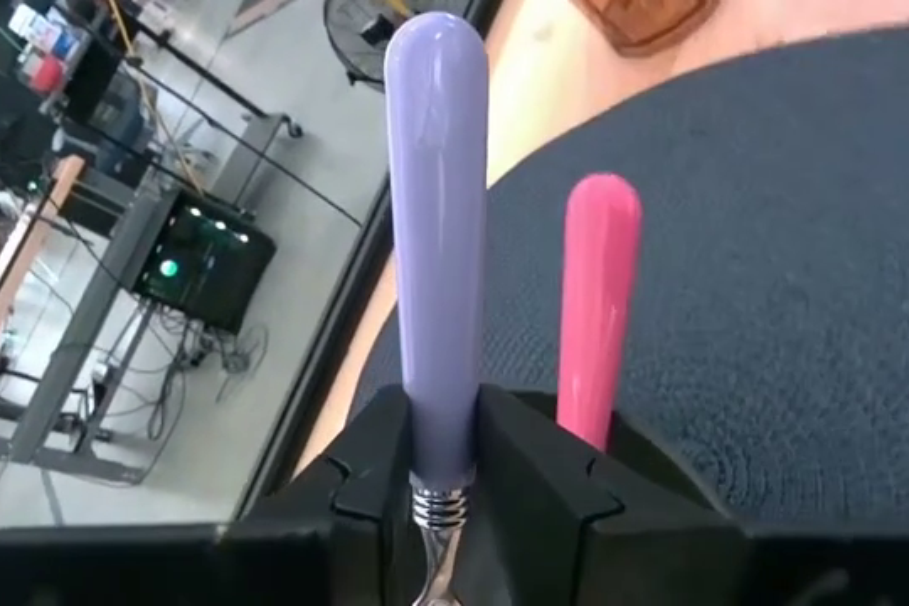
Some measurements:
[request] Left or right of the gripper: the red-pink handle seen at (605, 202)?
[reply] Right, that's it.
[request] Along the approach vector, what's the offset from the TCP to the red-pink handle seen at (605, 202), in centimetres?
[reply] Something like 3.2 cm.
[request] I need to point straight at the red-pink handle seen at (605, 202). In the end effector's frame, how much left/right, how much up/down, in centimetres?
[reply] The gripper should go 4.1 cm to the right and 3.5 cm up.
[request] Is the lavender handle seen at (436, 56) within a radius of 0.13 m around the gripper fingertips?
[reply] Yes.
